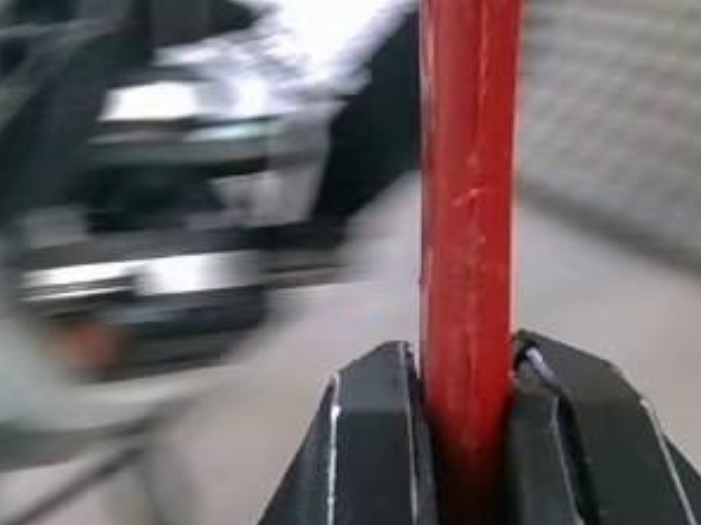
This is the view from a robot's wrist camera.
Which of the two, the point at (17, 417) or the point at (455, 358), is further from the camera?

the point at (17, 417)

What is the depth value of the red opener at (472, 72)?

0.074 m

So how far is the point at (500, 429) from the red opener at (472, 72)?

0.029 m

